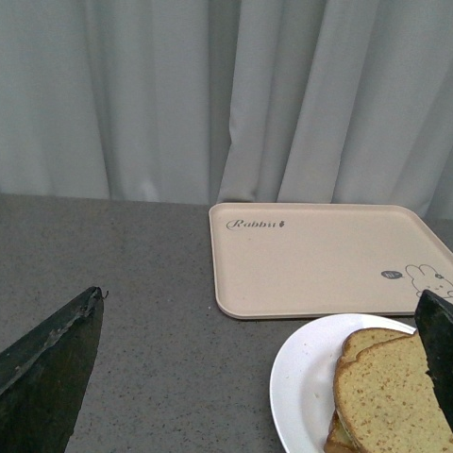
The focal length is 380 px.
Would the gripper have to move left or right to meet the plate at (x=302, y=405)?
Going by the photo, right.

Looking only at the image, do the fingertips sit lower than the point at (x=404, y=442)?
No.

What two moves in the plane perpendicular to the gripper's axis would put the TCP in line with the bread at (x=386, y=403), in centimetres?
It's 13.1 centimetres to the right and 21.5 centimetres down.

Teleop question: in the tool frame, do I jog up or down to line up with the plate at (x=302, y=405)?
You'd move down.

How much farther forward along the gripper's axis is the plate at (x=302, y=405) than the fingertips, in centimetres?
Close to 14.9 centimetres.

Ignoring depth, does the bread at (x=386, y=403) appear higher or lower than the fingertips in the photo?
The bread at (x=386, y=403) is lower in the photo.

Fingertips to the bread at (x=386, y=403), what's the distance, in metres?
approx 0.281 metres

